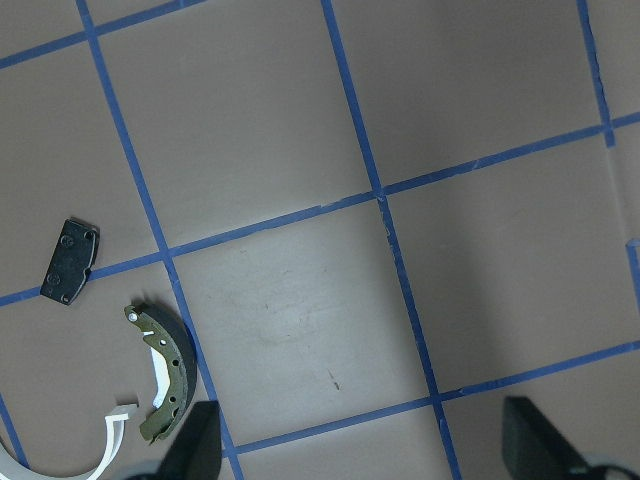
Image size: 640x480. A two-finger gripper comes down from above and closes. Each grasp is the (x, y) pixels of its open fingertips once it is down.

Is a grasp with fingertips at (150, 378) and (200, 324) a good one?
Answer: Yes

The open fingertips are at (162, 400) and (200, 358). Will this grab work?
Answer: No

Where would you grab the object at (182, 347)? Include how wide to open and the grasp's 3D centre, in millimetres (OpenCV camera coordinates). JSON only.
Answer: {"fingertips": [[158, 372], [203, 370]], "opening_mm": 51, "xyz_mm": [-158, 144, 516]}

